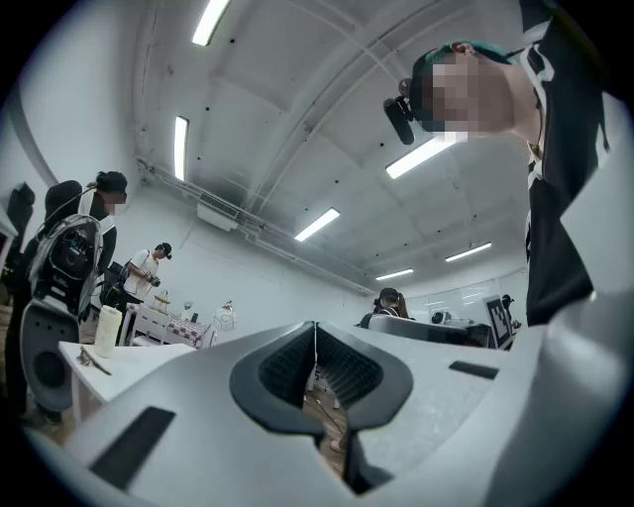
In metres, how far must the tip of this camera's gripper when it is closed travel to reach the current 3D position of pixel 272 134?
2.731

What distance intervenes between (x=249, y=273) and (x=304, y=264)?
1.570 m

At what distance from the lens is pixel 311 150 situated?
2271 mm

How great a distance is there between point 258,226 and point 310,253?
1908mm

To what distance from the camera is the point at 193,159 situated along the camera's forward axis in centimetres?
227.0

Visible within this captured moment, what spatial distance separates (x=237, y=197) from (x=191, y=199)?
1.315 meters

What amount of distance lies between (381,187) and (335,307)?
3923mm

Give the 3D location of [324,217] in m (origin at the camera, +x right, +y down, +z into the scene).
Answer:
(0.124, -0.596, 2.510)

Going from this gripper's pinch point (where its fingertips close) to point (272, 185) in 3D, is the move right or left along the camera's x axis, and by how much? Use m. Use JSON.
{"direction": "left", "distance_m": 0.934}

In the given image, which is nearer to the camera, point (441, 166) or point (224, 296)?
point (441, 166)

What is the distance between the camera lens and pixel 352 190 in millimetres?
2980

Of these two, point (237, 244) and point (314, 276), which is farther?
point (314, 276)

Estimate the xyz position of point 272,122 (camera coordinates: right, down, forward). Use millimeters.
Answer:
(-658, -1939, 1765)

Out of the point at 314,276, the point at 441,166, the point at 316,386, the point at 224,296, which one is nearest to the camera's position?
the point at 441,166

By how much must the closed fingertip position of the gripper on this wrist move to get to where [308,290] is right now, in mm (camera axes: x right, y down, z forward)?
(-271, 1128, 4380)

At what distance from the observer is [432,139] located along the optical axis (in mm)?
1187

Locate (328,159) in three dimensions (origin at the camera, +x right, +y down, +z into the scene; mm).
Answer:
(200, -1649, 2417)

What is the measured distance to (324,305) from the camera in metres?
4.667

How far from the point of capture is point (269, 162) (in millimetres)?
2374

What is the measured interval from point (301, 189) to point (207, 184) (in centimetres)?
225.2

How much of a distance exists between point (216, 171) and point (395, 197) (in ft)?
12.757

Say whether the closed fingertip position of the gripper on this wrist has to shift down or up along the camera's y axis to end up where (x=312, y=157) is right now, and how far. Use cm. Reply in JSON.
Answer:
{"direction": "up", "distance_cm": 173.6}

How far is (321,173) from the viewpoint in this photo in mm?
2693

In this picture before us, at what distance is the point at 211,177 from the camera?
2696 millimetres

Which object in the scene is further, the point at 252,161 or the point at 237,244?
the point at 237,244

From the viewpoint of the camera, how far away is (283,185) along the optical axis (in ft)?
9.853

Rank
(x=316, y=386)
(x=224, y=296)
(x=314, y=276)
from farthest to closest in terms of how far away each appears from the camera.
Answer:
(x=314, y=276) > (x=224, y=296) > (x=316, y=386)
